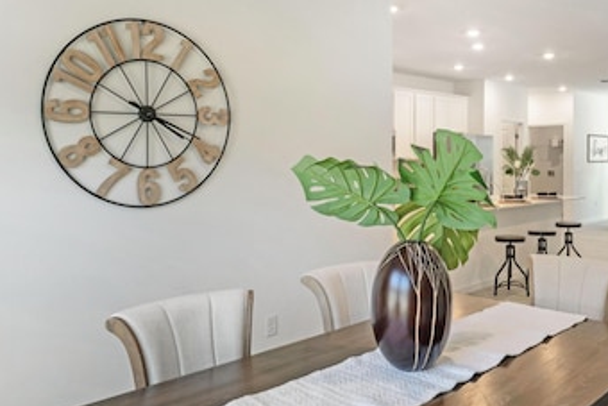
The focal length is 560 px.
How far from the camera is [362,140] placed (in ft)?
12.5

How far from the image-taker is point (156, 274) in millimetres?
2933

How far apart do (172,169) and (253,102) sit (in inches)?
24.5

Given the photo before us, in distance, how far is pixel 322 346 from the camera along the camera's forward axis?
1.96 metres

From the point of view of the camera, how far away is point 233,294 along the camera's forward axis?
208cm

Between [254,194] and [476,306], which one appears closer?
[476,306]

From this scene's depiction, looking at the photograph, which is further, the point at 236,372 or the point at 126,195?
the point at 126,195

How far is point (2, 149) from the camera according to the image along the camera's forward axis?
8.28 ft

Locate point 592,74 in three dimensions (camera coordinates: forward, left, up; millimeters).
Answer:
(7880, -4449, 1982)

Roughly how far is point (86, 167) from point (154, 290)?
2.23ft

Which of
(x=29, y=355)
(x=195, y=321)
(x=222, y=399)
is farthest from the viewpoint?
(x=29, y=355)

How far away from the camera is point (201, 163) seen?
3.05 m

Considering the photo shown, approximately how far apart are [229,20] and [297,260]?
1455 mm

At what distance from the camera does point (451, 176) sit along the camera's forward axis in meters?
1.65

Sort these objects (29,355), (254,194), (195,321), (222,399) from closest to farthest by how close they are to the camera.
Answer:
(222,399) < (195,321) < (29,355) < (254,194)

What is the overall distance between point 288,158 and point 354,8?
1162 mm

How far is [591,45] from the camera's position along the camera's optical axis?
5.86 meters

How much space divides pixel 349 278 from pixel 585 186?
9.89 metres

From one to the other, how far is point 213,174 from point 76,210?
2.26ft

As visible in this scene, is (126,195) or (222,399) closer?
(222,399)

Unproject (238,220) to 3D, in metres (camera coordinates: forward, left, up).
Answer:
(3.21, 0.34, -0.09)

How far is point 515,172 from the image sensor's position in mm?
7076

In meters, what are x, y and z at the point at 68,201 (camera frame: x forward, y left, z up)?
(2.68, 1.01, 0.02)
